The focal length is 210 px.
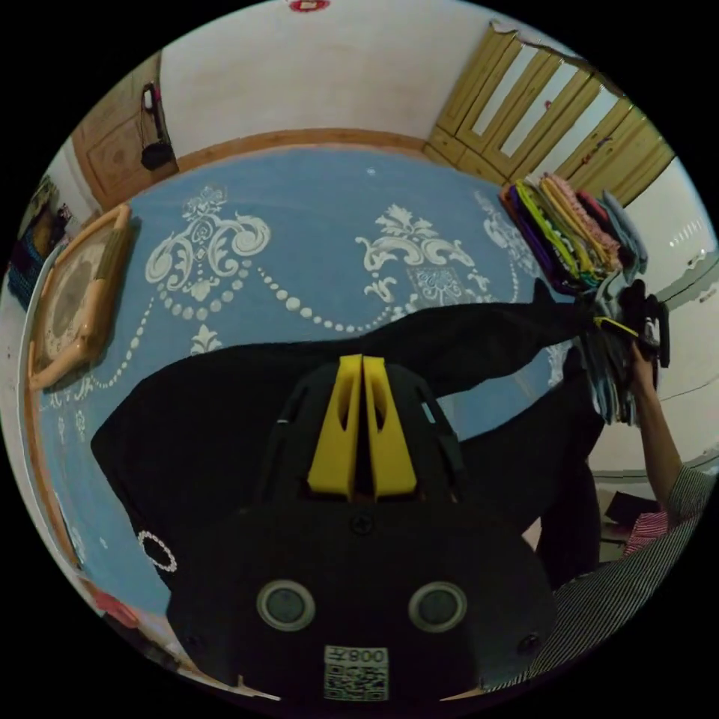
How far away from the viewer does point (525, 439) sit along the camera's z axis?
12.82 inches

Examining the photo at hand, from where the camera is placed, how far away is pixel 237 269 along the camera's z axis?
0.274 meters

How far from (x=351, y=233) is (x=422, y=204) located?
0.225 meters

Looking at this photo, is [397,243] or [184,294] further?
[397,243]

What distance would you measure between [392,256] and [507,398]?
0.328 m

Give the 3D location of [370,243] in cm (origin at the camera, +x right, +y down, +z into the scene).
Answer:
(1.6, -21.4, 33.5)

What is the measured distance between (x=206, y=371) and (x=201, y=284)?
0.149 metres

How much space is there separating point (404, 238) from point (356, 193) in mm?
151

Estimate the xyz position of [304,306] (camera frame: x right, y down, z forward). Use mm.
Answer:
(-81, -84, 286)

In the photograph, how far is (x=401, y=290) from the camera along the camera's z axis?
1.080ft

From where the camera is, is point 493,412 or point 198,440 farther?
point 493,412

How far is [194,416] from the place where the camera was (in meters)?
0.204

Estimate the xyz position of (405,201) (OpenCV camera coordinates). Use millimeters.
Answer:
(100, -369, 384)

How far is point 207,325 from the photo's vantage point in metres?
0.248

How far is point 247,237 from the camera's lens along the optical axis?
0.287 m

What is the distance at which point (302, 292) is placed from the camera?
0.951 feet

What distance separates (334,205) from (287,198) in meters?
0.093

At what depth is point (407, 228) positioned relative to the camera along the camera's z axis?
36.5 cm

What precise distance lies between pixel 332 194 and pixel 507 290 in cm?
43.7

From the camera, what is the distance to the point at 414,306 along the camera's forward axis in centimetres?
32.8
